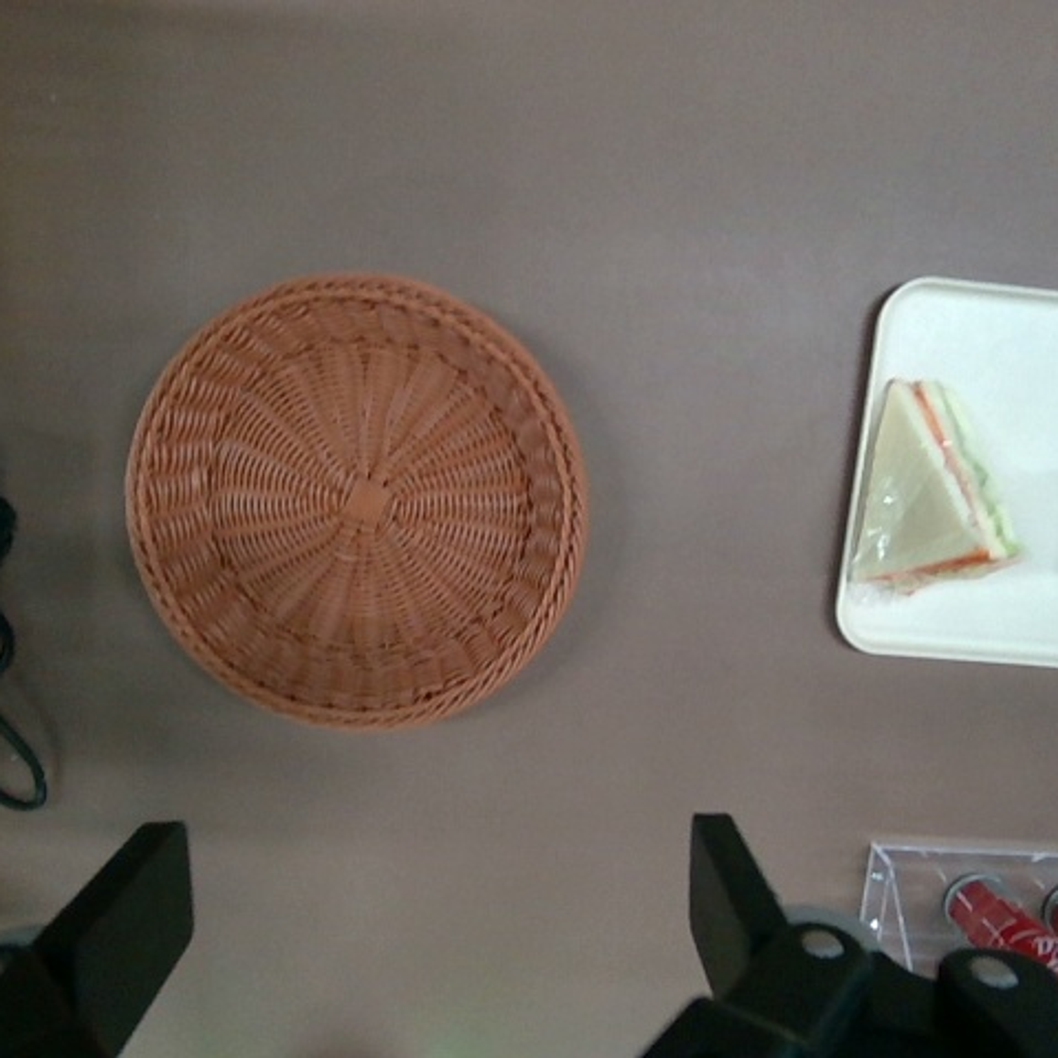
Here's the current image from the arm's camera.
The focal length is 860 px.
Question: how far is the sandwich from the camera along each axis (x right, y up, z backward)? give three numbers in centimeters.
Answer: [26.8, 1.2, -61.0]

